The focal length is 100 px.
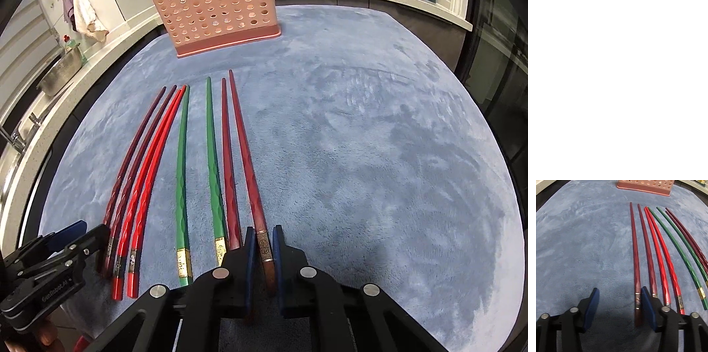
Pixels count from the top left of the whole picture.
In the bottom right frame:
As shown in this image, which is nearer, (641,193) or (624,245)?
(624,245)

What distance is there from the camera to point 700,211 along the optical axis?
27.1 cm

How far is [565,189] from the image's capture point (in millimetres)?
257

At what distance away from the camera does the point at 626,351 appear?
90 millimetres

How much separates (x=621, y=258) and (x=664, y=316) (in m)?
0.10

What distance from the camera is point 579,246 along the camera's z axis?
0.483 ft

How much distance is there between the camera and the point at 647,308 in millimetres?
91

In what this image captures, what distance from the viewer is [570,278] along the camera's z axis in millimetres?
124

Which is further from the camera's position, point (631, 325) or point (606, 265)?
point (606, 265)

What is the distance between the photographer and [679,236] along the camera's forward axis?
0.18m

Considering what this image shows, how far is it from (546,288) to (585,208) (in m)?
0.18

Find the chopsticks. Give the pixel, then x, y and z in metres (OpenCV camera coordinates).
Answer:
(636,270), at (0.019, 0.007, 0.137)

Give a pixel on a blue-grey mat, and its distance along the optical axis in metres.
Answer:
(567, 253), 0.140 metres

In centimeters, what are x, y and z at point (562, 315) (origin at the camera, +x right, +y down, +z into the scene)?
(-4.6, 4.0, 6.5)

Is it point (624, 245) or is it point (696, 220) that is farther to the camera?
point (696, 220)

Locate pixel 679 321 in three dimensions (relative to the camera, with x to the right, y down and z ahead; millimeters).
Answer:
(46, 44, 65)

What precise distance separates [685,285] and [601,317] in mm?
123

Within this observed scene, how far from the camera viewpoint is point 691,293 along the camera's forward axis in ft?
0.42

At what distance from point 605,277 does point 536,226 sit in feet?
0.67
